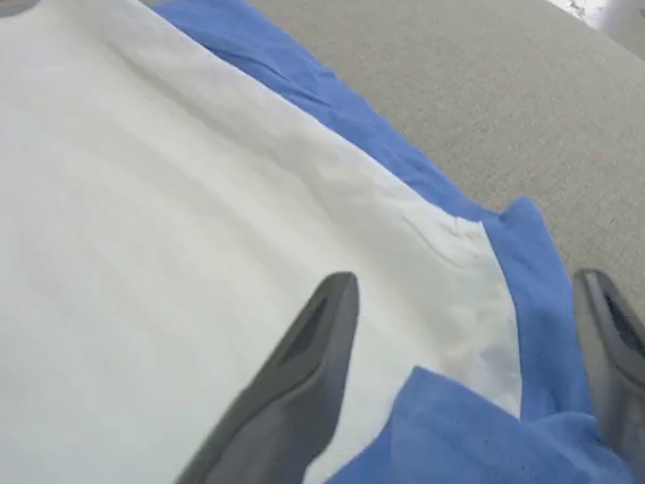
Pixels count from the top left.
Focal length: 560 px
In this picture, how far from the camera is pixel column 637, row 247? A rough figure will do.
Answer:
28 centimeters.
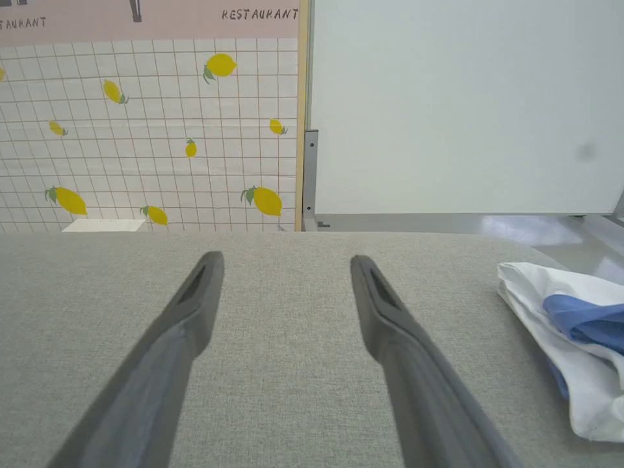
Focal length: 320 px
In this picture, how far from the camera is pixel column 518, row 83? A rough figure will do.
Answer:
99 centimeters.
